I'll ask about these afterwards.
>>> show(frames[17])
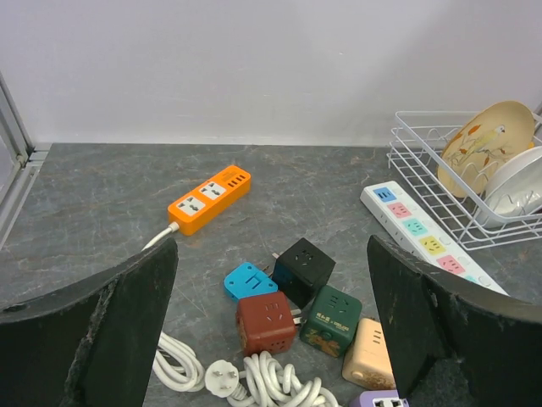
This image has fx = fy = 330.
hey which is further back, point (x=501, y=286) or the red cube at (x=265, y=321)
point (x=501, y=286)
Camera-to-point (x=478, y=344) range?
69 mm
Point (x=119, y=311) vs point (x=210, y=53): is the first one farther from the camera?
no
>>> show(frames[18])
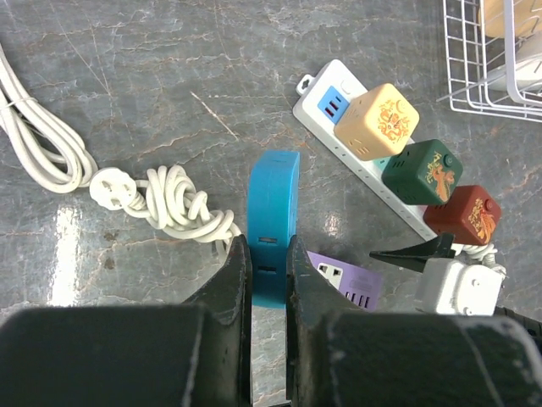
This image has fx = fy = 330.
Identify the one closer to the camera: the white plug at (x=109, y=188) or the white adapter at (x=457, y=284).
the white adapter
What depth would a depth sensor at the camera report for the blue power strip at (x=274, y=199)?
127 mm
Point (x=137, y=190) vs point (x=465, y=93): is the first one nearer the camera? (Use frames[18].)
yes
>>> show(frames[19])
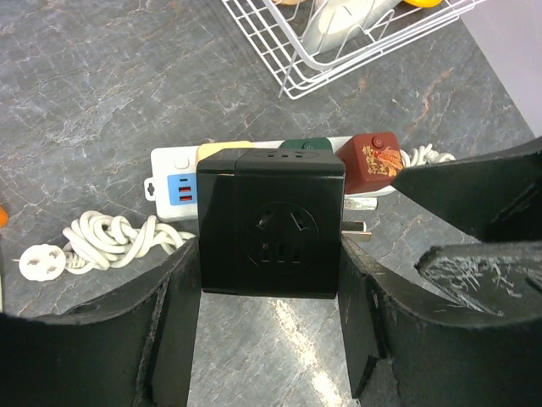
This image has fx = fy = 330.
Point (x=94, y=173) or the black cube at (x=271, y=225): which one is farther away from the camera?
point (x=94, y=173)
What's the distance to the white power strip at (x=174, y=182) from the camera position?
355 mm
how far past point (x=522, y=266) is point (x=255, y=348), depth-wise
250 mm
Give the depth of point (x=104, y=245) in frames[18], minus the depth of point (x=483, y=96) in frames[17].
-483 mm
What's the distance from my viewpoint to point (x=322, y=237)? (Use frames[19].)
132 mm
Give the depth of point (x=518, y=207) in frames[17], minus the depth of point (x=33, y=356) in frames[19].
548 mm
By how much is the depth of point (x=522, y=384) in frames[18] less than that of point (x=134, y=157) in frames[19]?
350 mm
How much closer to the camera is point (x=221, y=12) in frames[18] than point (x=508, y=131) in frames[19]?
202 mm
